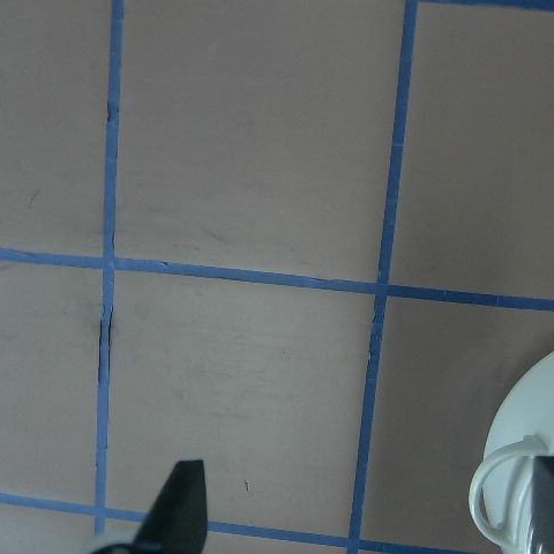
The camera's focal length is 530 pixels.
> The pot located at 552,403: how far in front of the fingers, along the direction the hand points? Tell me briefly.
Approximately 0.205m.
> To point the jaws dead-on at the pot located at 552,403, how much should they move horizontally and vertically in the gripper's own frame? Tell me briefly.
Move 0.146m right and 0.051m down.
